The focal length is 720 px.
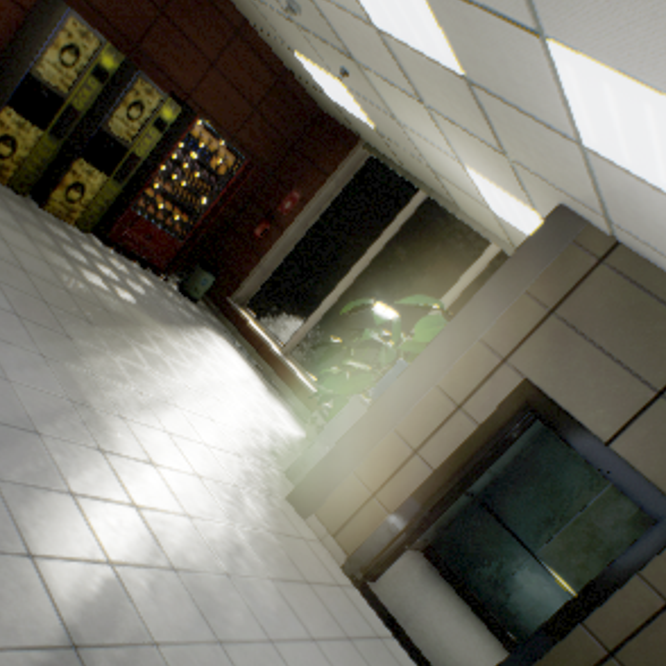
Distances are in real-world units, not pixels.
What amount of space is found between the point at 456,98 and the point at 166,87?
5011 millimetres

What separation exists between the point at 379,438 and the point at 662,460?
2.09m

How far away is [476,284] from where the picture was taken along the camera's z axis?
30.9 ft

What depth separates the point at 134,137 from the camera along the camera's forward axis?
28.8ft

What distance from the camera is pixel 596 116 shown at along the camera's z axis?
13.7ft

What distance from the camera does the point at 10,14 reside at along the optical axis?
790 centimetres

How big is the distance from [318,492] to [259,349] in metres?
4.55

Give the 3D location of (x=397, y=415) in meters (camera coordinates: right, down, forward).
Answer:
(0.51, 0.72, 6.06)

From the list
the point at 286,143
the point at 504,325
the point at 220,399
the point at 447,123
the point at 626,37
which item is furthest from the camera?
the point at 286,143

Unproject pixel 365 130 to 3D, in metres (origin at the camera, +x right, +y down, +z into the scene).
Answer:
(0.37, -2.56, 9.96)

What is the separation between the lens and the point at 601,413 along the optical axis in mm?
5366

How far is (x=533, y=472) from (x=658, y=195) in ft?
13.7

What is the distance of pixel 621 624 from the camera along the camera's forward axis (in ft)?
15.8

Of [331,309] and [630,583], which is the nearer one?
[630,583]

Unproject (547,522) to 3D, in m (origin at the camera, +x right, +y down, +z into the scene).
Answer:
(2.22, 2.04, 7.71)

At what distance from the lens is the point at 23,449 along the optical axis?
147 inches

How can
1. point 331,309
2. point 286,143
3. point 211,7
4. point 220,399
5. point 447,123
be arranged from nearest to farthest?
point 447,123, point 220,399, point 211,7, point 331,309, point 286,143

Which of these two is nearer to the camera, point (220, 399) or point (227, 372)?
point (220, 399)

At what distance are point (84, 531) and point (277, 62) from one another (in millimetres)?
8312

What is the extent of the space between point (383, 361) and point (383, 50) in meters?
3.32

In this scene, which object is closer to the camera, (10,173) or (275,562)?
(275,562)

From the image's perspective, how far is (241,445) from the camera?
6624mm

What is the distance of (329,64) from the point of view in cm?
820
